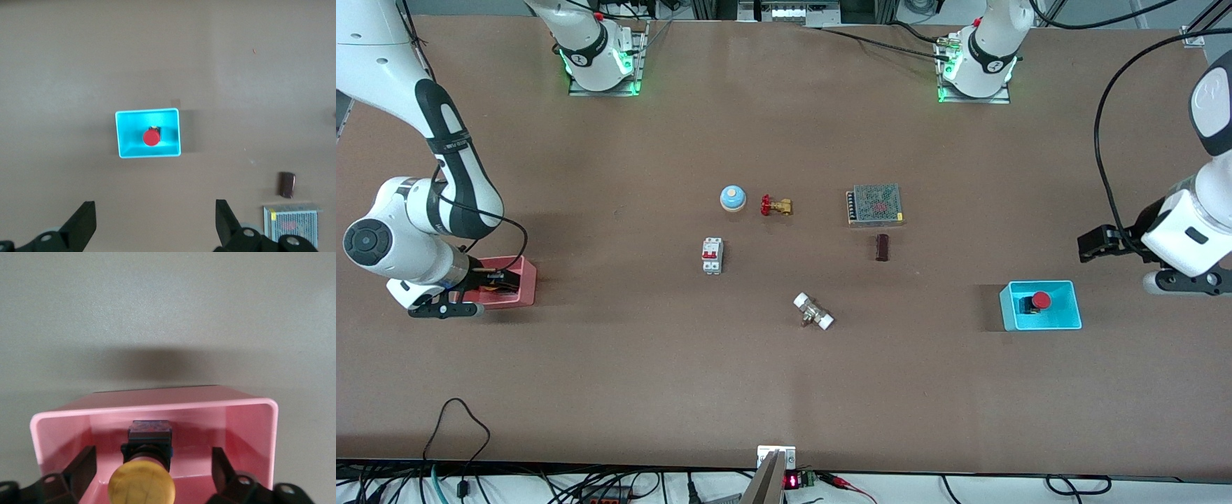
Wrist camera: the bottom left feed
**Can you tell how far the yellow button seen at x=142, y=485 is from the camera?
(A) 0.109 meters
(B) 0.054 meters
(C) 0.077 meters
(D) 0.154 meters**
A

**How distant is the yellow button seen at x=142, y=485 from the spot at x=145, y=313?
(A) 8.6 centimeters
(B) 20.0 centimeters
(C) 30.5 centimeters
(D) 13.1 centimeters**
D

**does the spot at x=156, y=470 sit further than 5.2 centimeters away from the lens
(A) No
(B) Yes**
B

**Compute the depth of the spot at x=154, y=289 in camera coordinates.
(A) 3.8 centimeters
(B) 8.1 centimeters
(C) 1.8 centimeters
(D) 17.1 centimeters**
D

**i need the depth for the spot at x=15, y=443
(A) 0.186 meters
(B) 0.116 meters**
A

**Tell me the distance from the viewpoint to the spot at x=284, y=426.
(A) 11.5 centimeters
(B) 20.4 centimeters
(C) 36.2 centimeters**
B

